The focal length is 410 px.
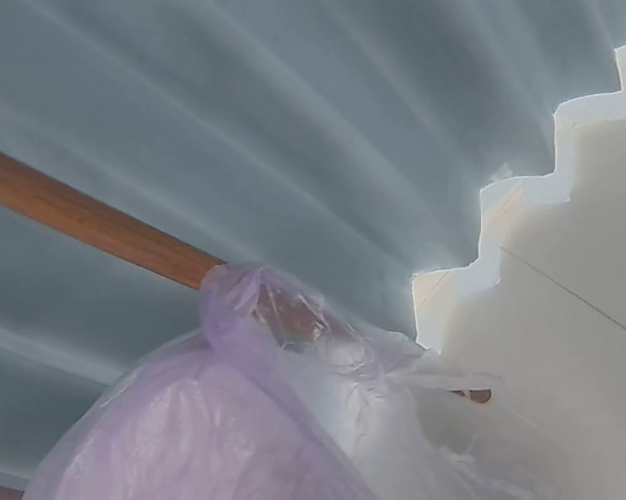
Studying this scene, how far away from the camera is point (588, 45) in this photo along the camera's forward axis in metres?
0.54

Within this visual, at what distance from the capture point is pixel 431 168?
22.68 inches

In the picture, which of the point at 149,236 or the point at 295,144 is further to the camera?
the point at 295,144

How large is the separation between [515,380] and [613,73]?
547mm

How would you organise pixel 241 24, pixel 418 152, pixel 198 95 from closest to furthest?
pixel 241 24 < pixel 198 95 < pixel 418 152

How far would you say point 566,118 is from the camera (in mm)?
647

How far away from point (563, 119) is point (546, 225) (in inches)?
9.01

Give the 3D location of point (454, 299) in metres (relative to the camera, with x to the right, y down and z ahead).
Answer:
(0.230, 0.078, 0.648)

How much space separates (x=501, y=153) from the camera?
1.978ft

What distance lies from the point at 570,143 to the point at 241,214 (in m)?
0.56

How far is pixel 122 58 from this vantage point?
0.44 m

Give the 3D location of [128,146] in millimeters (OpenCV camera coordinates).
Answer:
(-189, -107, 428)

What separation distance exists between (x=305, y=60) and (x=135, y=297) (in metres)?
0.33

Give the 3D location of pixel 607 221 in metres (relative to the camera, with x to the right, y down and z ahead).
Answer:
(0.415, -0.060, 0.498)

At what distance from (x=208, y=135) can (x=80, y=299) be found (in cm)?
23.5

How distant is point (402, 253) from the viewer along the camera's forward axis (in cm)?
63.8

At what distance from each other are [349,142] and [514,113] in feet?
0.82

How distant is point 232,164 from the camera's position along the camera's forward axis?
1.654ft

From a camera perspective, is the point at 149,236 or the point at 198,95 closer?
the point at 149,236

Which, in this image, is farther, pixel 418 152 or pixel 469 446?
pixel 418 152

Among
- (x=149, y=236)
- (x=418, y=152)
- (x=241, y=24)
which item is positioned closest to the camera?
(x=149, y=236)

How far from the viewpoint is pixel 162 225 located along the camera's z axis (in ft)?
1.52

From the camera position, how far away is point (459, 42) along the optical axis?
0.48 metres
